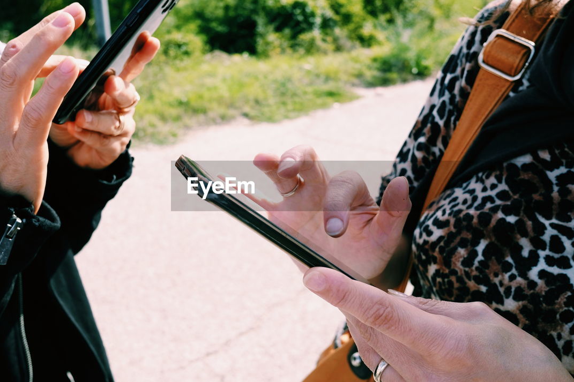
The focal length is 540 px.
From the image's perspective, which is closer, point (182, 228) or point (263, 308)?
point (263, 308)

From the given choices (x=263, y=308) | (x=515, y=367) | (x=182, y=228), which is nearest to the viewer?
(x=515, y=367)

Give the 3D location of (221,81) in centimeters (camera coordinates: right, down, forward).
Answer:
(-69, -116, 574)

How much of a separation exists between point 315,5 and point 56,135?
292 inches

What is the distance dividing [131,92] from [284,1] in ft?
23.8

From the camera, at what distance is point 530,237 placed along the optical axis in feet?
3.59

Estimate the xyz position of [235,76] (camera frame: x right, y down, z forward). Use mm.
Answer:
(-570, -1250, 5929)

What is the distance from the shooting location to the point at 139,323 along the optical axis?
2782 mm

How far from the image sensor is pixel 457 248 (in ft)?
3.77

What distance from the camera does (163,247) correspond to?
3357 mm

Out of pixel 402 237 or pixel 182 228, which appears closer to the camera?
pixel 402 237

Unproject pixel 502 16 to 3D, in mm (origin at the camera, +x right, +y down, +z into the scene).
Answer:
(503, -408, 1279)

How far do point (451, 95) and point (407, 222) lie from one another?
33 centimetres

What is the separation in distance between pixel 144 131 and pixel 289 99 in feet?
5.35

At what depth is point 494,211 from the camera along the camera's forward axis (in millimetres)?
1133

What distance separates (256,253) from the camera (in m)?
3.39

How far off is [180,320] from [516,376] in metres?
2.21

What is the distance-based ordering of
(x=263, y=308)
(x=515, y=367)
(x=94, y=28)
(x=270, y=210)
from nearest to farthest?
(x=515, y=367) < (x=270, y=210) < (x=263, y=308) < (x=94, y=28)

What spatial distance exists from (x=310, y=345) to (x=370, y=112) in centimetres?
330

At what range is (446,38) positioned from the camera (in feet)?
25.8

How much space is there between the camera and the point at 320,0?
8.40 meters

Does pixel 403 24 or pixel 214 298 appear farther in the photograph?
pixel 403 24

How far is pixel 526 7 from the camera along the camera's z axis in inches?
48.7
